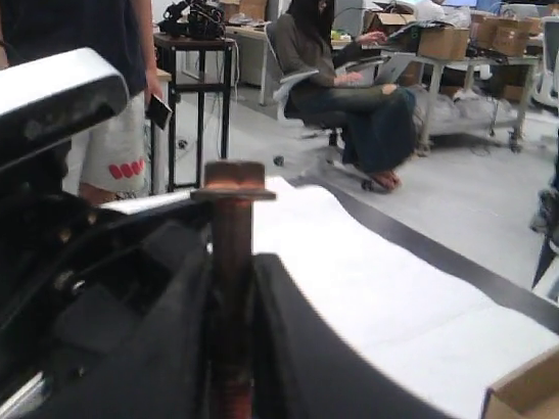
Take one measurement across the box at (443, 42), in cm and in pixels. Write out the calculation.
Physical size ≈ 19.9 cm
Edges: (442, 58), (445, 28)
Size in the image = sqrt((445 - 442)^2 + (58 - 28)^2) = 30 px
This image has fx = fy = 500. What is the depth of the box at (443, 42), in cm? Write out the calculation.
Depth = focal length * physical size / size in the image = 500 * 19.9 / 30 = 331.7 cm
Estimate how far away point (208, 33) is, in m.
2.164
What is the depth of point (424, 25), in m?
3.460
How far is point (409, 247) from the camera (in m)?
0.651
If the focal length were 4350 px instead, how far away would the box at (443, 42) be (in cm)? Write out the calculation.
Depth = focal length * physical size / size in the image = 4350 * 19.9 / 30 = 2885.5 cm
